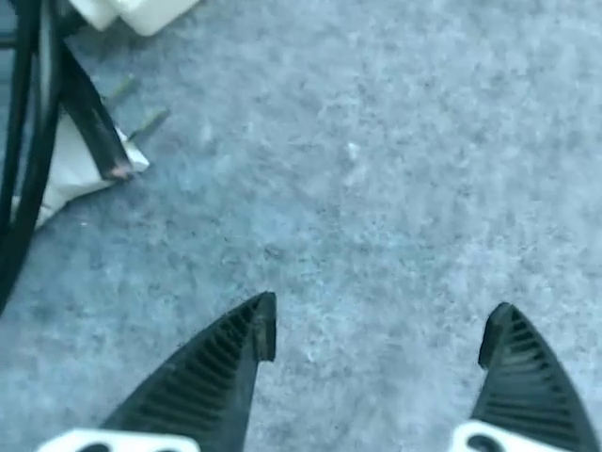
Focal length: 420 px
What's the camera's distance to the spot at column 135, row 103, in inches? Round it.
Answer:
5
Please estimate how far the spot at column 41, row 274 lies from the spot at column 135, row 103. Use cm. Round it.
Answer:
6
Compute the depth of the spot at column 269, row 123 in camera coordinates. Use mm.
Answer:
127
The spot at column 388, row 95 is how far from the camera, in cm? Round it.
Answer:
13
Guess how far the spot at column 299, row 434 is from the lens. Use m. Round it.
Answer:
0.14
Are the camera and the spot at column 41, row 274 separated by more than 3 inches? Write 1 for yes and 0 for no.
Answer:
1
